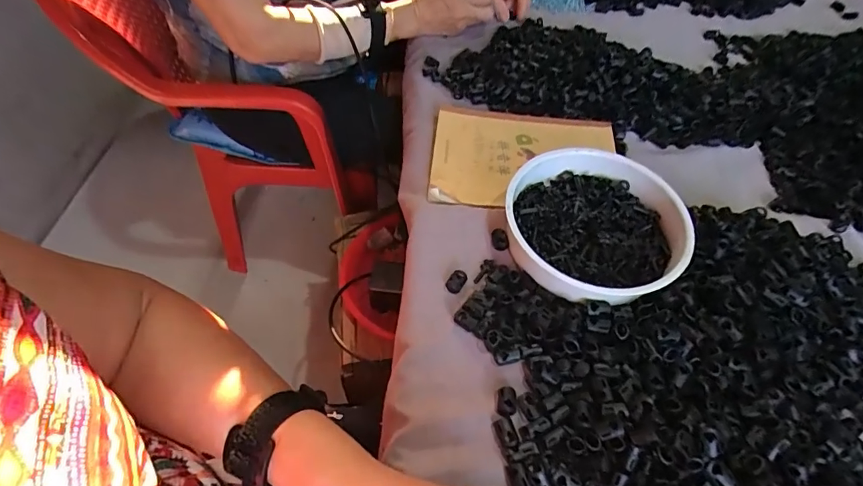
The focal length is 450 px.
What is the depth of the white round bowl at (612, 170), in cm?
42.8
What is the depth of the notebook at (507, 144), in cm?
51.0
